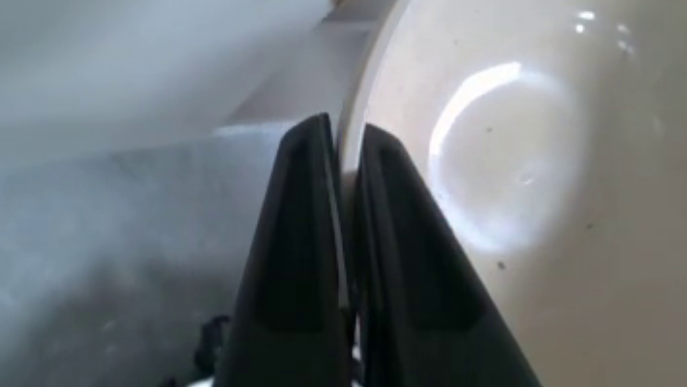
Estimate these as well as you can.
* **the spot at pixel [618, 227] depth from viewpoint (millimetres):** 173
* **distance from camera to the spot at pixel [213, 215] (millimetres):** 862
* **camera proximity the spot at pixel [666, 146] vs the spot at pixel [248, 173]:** spot at pixel [666, 146]
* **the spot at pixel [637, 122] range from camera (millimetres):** 170
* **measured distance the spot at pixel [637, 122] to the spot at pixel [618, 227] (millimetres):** 28
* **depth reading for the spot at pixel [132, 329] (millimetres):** 795
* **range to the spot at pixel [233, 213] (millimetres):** 875
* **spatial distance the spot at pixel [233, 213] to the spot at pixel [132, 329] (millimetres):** 203
